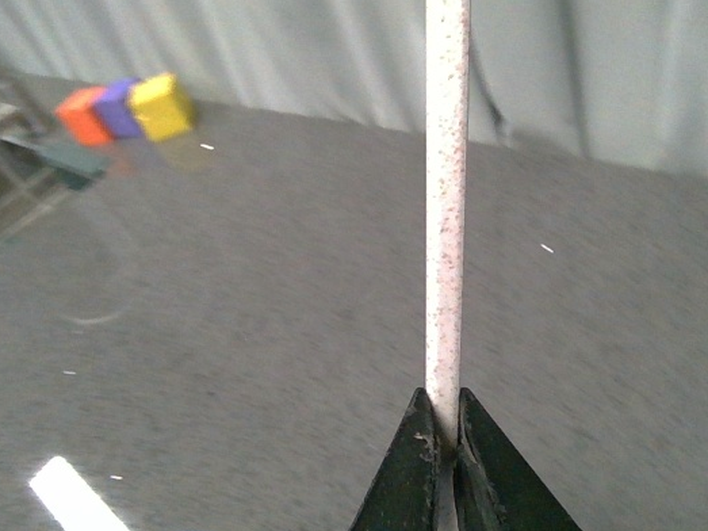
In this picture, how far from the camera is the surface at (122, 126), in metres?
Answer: 0.826 m.
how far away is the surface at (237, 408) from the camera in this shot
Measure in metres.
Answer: 0.407 m.
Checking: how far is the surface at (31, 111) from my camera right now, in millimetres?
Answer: 952 mm.
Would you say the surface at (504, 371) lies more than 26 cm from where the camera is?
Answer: Yep.
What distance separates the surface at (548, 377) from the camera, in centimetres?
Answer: 34.1 cm.
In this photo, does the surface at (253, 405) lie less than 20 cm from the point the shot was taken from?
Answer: Nope.
